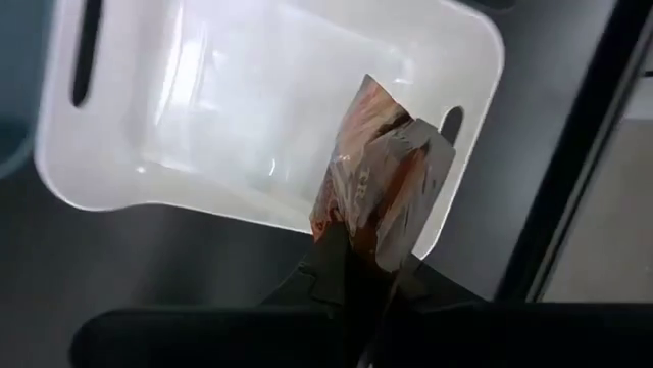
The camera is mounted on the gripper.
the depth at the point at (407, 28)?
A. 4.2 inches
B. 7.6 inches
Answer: B.
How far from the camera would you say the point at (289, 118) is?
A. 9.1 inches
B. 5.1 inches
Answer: A.
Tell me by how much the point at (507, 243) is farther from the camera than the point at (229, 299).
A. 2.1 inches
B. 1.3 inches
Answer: A.
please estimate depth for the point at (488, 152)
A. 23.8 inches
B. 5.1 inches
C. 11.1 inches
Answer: C.
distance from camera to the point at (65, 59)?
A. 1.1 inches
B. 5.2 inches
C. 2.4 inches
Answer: B.
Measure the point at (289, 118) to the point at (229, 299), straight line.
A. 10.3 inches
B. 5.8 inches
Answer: B.
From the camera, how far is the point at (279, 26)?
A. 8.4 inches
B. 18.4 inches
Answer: A.
